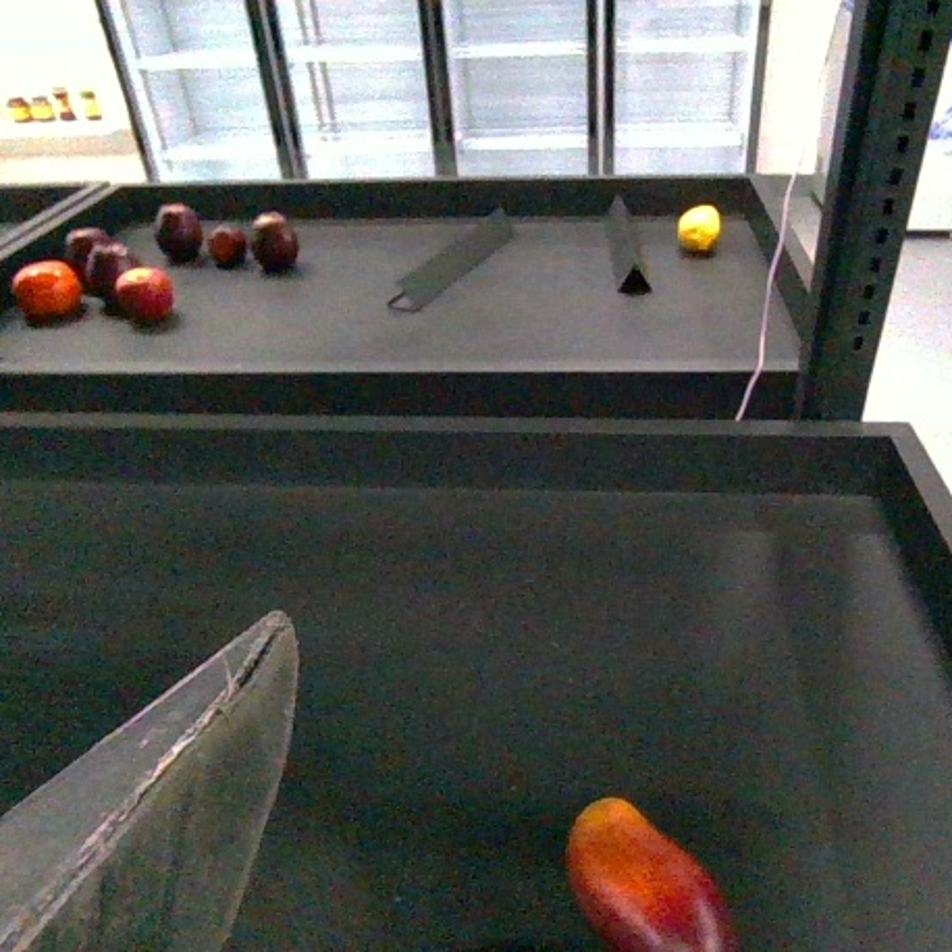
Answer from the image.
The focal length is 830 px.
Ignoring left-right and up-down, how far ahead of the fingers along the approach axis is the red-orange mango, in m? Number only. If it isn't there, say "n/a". 0.192
